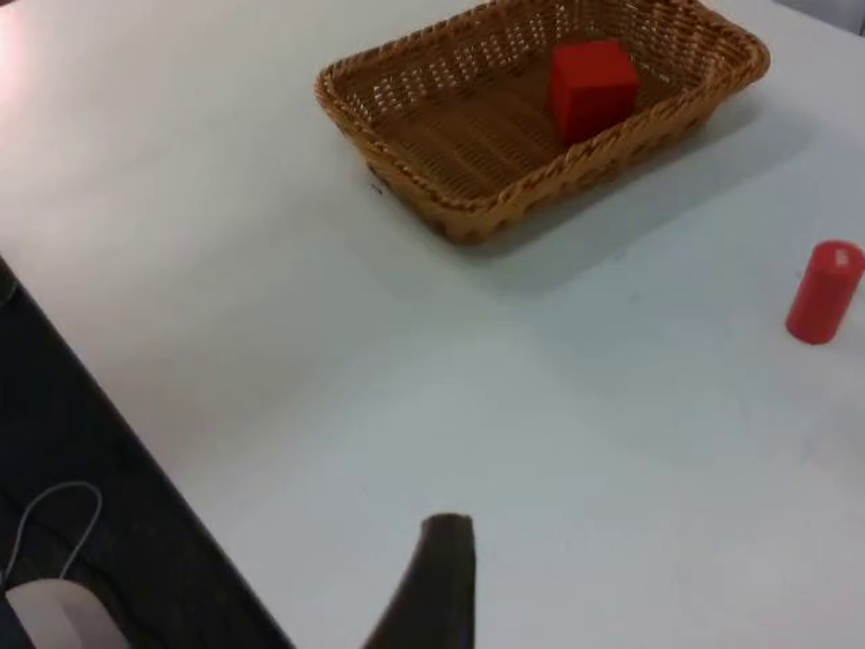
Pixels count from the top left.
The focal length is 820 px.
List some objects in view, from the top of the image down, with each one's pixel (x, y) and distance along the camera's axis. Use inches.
red cube: [594, 85], 22.4 in
brown wicker basket: [450, 115], 25.5 in
red cylinder: [833, 273], 18.0 in

